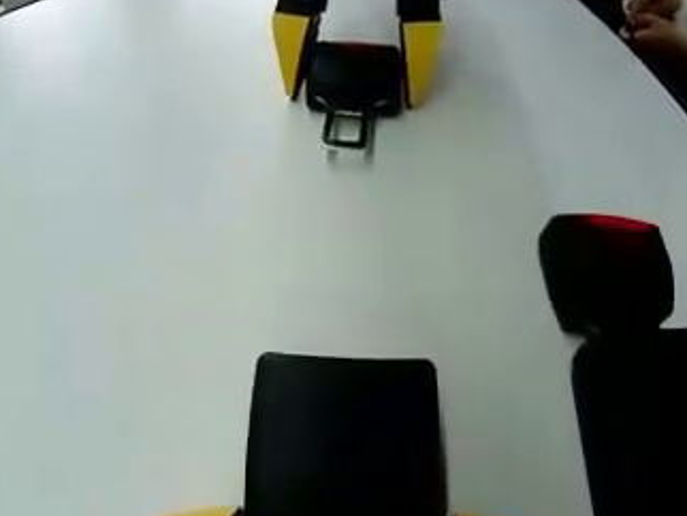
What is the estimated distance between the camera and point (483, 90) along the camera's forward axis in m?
0.26

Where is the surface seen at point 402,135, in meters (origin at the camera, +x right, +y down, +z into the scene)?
(0.030, -0.063, 0.225)

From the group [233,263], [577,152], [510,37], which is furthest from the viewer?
[510,37]

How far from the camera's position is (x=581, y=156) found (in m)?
0.22

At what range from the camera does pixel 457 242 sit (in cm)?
18.2

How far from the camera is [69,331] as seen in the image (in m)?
0.15

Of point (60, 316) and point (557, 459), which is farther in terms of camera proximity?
point (60, 316)

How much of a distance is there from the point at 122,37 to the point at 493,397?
0.39 m

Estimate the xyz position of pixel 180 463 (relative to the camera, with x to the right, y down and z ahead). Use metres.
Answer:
(-0.052, 0.064, 0.125)

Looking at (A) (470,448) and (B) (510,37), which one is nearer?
(A) (470,448)

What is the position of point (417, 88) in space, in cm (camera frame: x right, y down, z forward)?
(4.0, -9.3, 23.1)

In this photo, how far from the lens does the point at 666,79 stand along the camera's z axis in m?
0.59

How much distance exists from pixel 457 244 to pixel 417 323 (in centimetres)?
4.3

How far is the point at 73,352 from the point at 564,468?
0.18 meters

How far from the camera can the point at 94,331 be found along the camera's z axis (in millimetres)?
153

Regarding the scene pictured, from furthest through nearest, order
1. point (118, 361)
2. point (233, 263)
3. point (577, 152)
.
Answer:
point (577, 152) > point (233, 263) > point (118, 361)

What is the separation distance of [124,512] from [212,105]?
0.700ft

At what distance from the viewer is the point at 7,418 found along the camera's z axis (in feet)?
0.42

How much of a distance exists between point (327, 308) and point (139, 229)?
9.3cm

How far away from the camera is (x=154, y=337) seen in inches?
6.01

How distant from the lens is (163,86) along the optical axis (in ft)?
0.86

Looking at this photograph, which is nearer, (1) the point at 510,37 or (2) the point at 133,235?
(2) the point at 133,235

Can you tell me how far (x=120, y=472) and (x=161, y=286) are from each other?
0.07 metres
